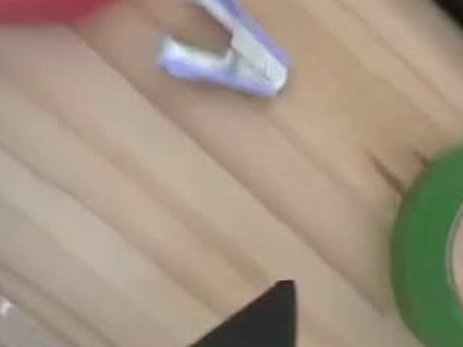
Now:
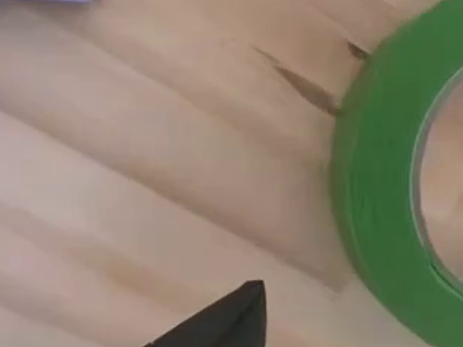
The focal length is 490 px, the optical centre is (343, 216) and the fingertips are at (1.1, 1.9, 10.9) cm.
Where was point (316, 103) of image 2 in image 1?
[391, 185]
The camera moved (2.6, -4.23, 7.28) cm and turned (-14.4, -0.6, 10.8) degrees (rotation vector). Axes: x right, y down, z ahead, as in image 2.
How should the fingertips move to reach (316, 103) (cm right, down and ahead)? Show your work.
Match in image 1: (391, 185)
Lens distortion: small
With the camera's turn undone = (391, 185) rotated by (14.4, 0.6, -10.8) degrees = (380, 48)
Parallax in x = 380 - 316 = 64 px
Pixels from centre = 380 - 343 = 37 px
Depth = (focal length * move right - pixels from centre * move ahead) / parallax = (490 * 2.6 - 37 * 7.28) / 64 = (1274 - 269.36) / 64 = 1004.64 / 64 = 15.7 cm
Right of the camera = (x - centre x) * depth / focal length = (316 - 343) * 15.7 / 490 = -0.9 cm
Down from the camera = (y - centre y) * depth / focal length = (103 - 216) * 15.7 / 490 = -3.6 cm
From the fingertips = (right, down, depth) - fingertips = (-0.9, -3.6, 15.7) - (1.1, 1.9, 10.9) = (-2.0, -5.5, 4.8) cm
Between the fingers? no
